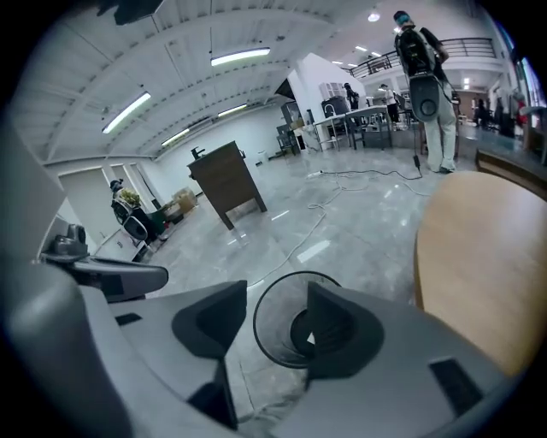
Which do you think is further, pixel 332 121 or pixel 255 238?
pixel 332 121

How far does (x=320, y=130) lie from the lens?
2934mm

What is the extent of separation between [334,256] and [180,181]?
5.983 metres

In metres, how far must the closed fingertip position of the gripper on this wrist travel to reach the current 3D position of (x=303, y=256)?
0.640

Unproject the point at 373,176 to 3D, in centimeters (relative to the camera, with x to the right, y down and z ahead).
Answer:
(100.5, -45.2, 112.6)

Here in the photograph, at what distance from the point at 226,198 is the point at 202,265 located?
0.638 m

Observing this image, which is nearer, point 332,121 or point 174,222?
point 332,121

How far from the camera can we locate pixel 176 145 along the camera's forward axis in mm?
3913

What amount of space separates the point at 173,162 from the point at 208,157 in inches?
200.54

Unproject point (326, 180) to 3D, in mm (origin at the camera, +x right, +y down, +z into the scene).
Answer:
(581, -457, 1424)

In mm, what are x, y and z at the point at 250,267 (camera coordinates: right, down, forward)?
(-167, 300, 787)

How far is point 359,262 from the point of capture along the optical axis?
542mm

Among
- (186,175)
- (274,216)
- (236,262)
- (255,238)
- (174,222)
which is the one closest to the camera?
(236,262)

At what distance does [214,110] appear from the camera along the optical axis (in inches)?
139.63

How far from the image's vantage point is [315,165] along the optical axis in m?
2.103

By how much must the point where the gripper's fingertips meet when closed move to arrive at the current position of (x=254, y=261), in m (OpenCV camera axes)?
(-0.143, 0.218, 0.713)

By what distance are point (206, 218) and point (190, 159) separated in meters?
4.025

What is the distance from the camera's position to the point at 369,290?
0.423 meters

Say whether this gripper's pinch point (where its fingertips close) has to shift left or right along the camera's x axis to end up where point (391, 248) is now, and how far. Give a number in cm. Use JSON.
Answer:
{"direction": "right", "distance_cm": 57.9}

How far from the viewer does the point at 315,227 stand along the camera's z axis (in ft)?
2.825

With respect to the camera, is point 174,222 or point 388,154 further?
point 174,222

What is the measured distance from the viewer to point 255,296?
60.5 centimetres

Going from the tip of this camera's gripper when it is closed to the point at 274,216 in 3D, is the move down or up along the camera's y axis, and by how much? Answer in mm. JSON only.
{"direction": "up", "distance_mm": 91}

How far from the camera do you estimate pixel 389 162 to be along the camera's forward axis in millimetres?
1268

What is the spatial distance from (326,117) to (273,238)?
3.552 m

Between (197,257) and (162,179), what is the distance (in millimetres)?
5269

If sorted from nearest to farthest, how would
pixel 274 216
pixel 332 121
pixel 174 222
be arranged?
pixel 274 216 < pixel 332 121 < pixel 174 222
